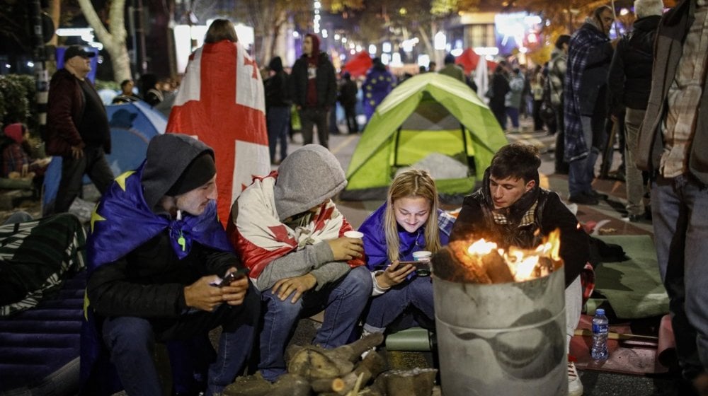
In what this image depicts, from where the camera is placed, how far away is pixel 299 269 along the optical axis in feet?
12.9

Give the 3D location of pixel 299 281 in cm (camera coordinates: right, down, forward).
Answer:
(-28, 42, 384)

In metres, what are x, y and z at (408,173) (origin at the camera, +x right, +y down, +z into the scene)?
(0.30, -0.14, 4.25)

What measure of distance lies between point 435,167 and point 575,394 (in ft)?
19.8

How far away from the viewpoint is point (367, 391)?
3.64 m

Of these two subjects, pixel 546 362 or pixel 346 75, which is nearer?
pixel 546 362

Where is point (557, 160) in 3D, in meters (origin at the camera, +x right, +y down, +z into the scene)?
(2.99, -0.56, 11.26)

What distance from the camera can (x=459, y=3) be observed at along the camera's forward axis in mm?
48156

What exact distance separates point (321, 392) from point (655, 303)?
241cm

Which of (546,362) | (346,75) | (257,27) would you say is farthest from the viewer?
(257,27)

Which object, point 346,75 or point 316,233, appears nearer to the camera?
point 316,233

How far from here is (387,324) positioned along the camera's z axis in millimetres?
4363

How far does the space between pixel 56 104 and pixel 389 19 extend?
6915 centimetres

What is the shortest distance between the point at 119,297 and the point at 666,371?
2.80 m

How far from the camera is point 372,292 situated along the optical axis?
13.8 feet

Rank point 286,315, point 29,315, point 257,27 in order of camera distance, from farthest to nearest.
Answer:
point 257,27 → point 29,315 → point 286,315

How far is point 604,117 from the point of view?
29.0 feet

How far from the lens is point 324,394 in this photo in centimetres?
359

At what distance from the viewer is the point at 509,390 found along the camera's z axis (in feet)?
10.4

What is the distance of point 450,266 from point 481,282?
218mm

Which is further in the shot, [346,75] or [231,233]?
[346,75]

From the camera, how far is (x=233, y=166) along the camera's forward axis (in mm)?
6207

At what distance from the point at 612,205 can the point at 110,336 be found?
22.1ft
